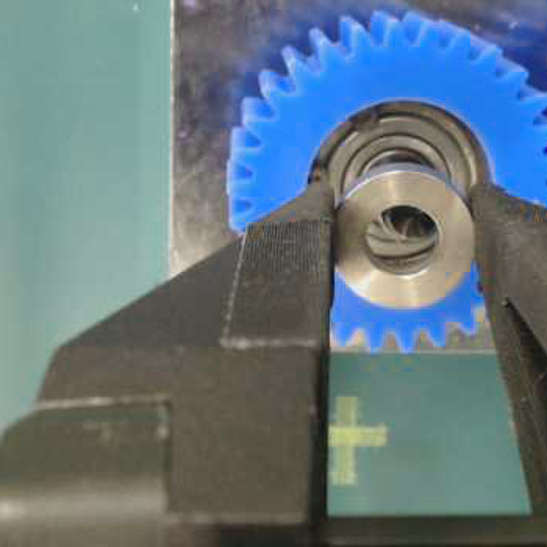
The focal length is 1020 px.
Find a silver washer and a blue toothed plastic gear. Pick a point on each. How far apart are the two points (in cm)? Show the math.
Silver washer: pixel (411, 282), depth ≈ 16.7 cm
Blue toothed plastic gear: pixel (411, 58), depth ≈ 18.5 cm
Offset across the image ≈ 3.9 cm
Depth offset = 18.5 - 16.7 = 1.8 cm
Distance = √(offset across the image² + depth offset²) = √(3.9² + 1.8²) = 4.3 cm
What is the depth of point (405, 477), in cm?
28.4
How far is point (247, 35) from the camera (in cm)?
22.2
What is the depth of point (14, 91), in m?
0.247
